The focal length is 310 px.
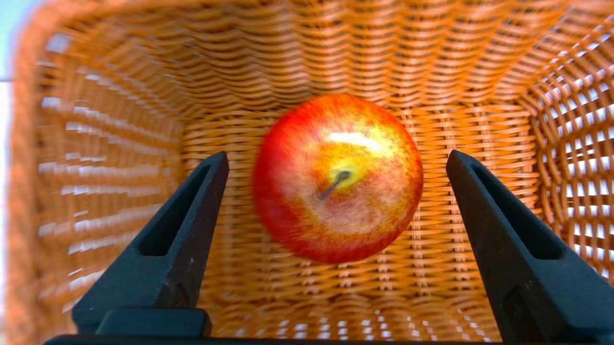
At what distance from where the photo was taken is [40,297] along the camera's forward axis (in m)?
0.121

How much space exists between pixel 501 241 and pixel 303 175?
0.071 meters

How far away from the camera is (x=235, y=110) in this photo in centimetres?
20.2

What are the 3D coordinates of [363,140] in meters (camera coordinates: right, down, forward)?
(0.022, -0.014, 0.128)

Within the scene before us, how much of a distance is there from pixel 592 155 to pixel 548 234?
0.412 ft

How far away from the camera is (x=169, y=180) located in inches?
7.57

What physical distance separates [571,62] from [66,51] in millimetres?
248

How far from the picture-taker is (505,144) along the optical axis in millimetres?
195

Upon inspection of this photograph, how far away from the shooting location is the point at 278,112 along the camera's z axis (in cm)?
20.2

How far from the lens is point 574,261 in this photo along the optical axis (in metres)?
0.073

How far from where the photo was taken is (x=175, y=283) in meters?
0.072

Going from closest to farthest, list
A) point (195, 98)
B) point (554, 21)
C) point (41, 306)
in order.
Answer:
point (41, 306), point (554, 21), point (195, 98)

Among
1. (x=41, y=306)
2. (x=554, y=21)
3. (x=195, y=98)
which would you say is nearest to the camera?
(x=41, y=306)

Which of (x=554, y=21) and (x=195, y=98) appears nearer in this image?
(x=554, y=21)

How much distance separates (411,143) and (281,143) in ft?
0.189

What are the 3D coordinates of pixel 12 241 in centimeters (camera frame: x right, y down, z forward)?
(-11.4, 2.6, 11.9)

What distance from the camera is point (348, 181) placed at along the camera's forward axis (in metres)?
0.126

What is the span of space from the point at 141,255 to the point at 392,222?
3.61 inches

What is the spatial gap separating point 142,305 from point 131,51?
13.0cm

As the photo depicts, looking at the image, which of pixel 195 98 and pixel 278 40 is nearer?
pixel 278 40

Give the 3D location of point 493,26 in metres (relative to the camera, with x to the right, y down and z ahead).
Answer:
(0.088, -0.071, 0.147)

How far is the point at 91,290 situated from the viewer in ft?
0.213

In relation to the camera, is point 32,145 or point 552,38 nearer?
point 32,145
